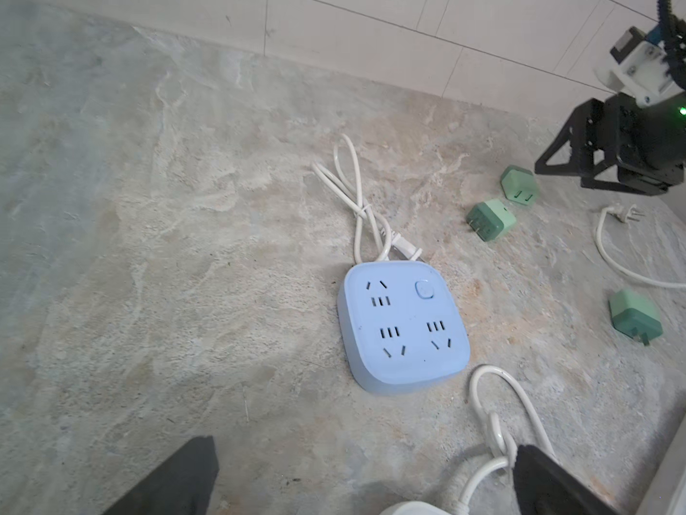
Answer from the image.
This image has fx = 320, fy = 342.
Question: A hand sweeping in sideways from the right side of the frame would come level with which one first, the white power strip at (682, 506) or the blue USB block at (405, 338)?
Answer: the white power strip

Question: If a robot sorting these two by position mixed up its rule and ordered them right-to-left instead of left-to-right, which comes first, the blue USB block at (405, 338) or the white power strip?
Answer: the white power strip

